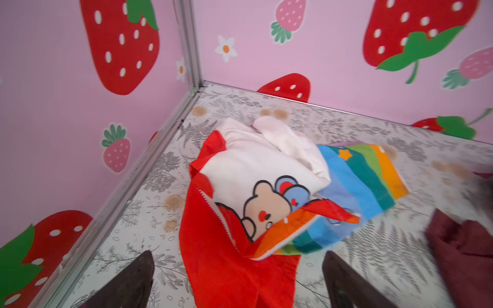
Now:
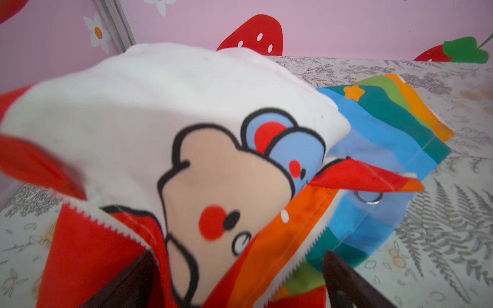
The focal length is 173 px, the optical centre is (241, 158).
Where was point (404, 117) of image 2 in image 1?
[374, 177]
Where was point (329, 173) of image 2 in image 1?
[311, 205]
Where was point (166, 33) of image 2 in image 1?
[226, 74]
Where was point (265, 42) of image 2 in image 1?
[296, 91]
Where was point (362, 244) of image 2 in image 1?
[322, 243]
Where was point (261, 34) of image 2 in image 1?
[294, 85]
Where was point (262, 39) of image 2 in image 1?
[295, 88]
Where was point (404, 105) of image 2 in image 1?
[377, 168]
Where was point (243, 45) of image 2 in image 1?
[279, 90]
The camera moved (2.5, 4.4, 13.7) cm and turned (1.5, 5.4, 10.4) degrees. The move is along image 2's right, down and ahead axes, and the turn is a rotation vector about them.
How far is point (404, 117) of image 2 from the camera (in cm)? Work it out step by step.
Same point in image 1: (374, 177)
Lens distortion: small
With the camera's turn undone = (374, 177) rotated by (-1.5, -5.4, -10.4) degrees = (351, 159)
Disparity in x = 351 - 404 = -53 px
Pixels from centre = 351 - 241 = 110 px
Depth = (focal length * move right - pixels from centre * move ahead) / disparity = (173 * 2.5 - 110 * 13.7) / (-53) = (432.5 - 1507) / (-53) = -1074.5 / (-53) = 20.3 cm
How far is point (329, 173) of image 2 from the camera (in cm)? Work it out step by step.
Same point in image 1: (311, 205)
Lens distortion: small
With the camera's turn undone = (311, 205) rotated by (-1.5, -5.4, -10.4) degrees = (301, 197)
Disparity in x = 301 - 329 = -28 px
Pixels from centre = 301 - 241 = 60 px
Depth = (focal length * move right - pixels from centre * move ahead) / disparity = (173 * 2.5 - 60 * 13.7) / (-28) = (432.5 - 822) / (-28) = -389.5 / (-28) = 13.9 cm
